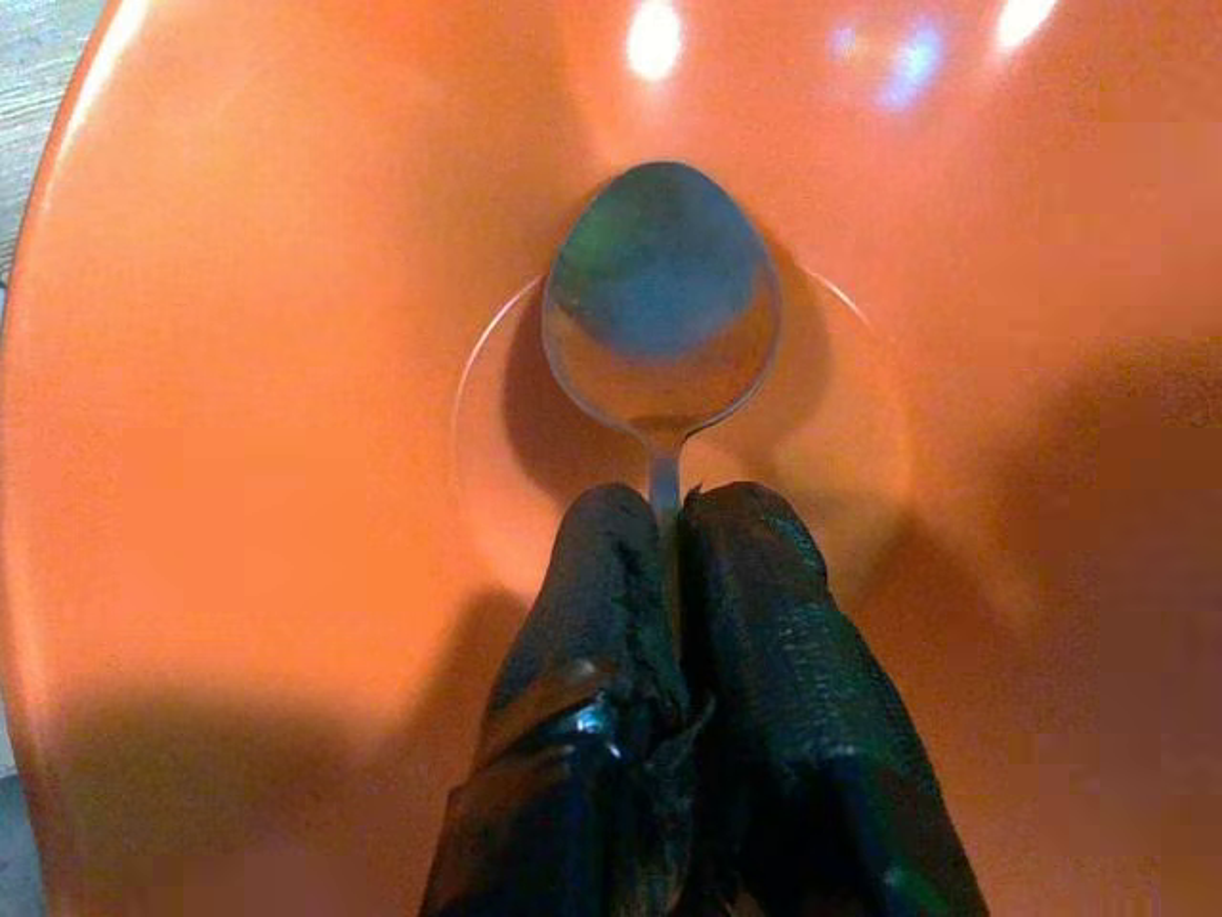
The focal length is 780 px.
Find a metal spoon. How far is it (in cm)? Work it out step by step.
Position in the image: (661, 316)
Opposite edges: (591, 418), (735, 201)
Span in pixels = √((735 − 591)² + (418 − 201)²) = 260 px
Actual span ≈ 4.5 cm
Distance from the camera = focal length × actual span ÷ span in pixels = 780 × 4.5 ÷ 260 = 13.5 cm
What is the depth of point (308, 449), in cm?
12.7
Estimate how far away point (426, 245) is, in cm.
13.5
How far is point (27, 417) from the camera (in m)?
0.10
